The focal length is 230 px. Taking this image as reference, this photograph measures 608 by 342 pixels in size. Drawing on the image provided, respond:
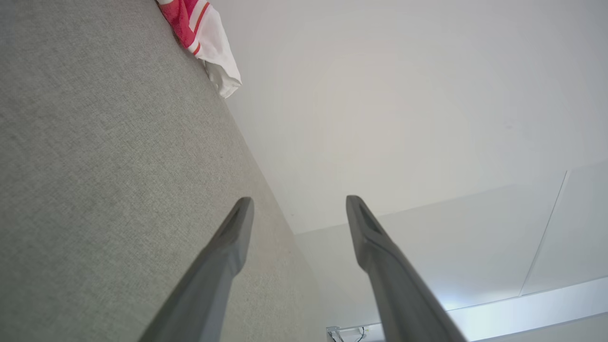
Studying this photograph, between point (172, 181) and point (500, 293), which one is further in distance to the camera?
point (500, 293)

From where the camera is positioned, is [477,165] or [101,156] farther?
[477,165]

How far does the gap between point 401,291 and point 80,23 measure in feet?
0.849

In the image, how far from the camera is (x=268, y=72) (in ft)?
1.788

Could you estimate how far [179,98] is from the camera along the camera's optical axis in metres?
0.253

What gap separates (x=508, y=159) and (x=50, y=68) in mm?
959

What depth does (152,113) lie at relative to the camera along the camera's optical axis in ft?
0.680

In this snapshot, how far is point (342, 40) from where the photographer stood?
1.665 feet

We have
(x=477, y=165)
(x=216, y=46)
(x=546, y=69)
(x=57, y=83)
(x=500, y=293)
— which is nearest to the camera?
(x=57, y=83)

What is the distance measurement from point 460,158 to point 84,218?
816 millimetres

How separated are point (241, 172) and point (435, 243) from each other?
0.884m

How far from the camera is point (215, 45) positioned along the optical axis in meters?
0.321

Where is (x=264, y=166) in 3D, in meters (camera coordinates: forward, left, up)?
(0.699, 0.114, -0.009)

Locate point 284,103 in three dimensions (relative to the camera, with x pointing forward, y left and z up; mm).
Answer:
(589, 46, 152)

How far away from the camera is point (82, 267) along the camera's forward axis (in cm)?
12.8

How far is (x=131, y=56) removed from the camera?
0.665 ft

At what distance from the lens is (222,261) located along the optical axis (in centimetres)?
6.9

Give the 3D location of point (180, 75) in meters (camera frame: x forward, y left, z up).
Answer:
(0.270, 0.143, 0.104)

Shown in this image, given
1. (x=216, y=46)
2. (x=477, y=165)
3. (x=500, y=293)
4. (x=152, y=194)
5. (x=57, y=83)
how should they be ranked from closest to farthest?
(x=57, y=83)
(x=152, y=194)
(x=216, y=46)
(x=477, y=165)
(x=500, y=293)

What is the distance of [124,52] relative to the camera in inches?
7.71

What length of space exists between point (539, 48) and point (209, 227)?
0.793 metres

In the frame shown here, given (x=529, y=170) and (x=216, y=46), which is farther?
(x=529, y=170)

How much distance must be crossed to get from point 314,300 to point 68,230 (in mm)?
482
